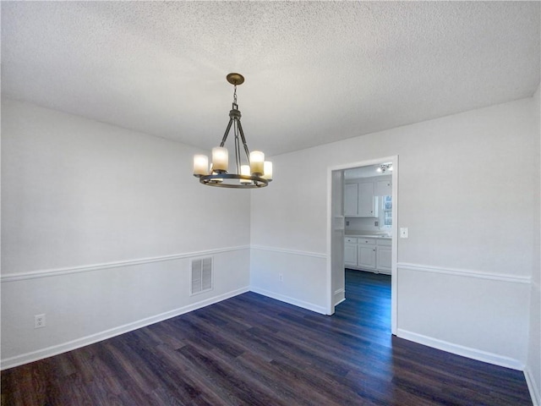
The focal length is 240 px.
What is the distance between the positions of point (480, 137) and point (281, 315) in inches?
128

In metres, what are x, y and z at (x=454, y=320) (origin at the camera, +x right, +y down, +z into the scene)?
(1.96, 1.25, 2.54)

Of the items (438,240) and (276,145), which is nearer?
(438,240)

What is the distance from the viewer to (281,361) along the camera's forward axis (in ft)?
7.91

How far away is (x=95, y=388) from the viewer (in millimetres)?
2029

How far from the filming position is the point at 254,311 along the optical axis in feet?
11.8

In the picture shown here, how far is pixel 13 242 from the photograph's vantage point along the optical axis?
90.0 inches

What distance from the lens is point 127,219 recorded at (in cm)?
304

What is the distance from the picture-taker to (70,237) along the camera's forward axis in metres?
2.62

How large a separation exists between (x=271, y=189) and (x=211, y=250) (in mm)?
1499

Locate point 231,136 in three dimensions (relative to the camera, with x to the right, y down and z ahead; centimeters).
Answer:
(-55, -93, 334)

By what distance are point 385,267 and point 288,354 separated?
156 inches

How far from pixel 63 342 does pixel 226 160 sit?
2.72m

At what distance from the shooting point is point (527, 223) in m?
2.22

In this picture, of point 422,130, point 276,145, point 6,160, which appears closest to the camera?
point 6,160

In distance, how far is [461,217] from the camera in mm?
2533

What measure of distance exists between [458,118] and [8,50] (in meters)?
3.94

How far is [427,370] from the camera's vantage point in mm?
2268

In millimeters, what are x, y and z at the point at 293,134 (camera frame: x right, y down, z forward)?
(320, -938, 3275)

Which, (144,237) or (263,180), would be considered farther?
(144,237)

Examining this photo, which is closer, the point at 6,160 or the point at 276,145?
the point at 6,160

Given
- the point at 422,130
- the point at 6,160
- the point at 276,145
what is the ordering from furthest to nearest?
the point at 276,145, the point at 422,130, the point at 6,160

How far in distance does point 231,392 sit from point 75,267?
2130mm
